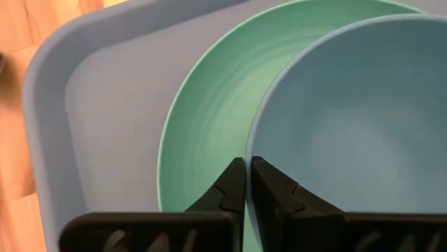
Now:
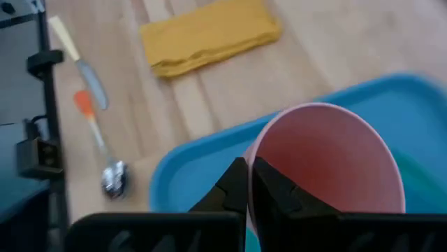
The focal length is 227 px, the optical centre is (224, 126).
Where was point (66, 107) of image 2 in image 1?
out of view
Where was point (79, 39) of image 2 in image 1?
out of view
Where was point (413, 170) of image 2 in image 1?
out of view
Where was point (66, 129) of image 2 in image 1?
out of view
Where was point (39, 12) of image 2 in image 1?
out of view
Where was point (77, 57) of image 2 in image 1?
out of view
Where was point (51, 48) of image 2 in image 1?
out of view
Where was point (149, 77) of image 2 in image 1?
out of view
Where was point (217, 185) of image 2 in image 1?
on the gripper
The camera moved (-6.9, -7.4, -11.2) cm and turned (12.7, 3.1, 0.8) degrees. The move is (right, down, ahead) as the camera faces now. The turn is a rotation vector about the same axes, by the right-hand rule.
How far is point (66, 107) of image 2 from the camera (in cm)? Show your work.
Same point in image 1: out of view, so can't triangulate
Estimated depth ≈ 35.6 cm
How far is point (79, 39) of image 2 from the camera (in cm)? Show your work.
Same point in image 1: out of view, so can't triangulate
Estimated depth ≈ 40.2 cm
